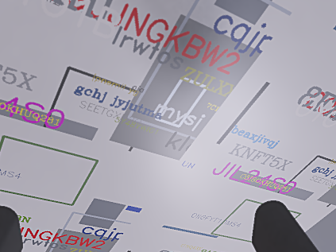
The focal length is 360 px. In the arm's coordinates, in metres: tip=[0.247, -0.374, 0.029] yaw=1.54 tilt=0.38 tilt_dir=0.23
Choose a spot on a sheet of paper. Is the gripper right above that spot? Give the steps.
Sheet of paper: at (132, 118)
Going straight down, the gripper lands at: (125, 146)
Offset right in the image ≈ 0.004 m
Offset up in the image ≈ 0.014 m
Image right, in the arm's axes = (cos(yaw), sin(yaw)) = (cos(1.54), sin(1.54)) = (0.031, 1.000)
Image up, in the arm's axes = (-sin(yaw), cos(yaw)) = (-1.000, 0.031)
Move = offset right × image right + offset up × image up = 0.004 × (0.031, 1.000) + 0.014 × (-1.000, 0.031) = (-0.014, 0.004) m
Goal = tip + move = (0.247, -0.374) + (-0.014, 0.004) = (0.233, -0.370) m
Distance to move = √((-0.014)² + 0.004²) = 0.015 m
Lined up (within 0.02 m)? 0.015 < 0.02, so yes
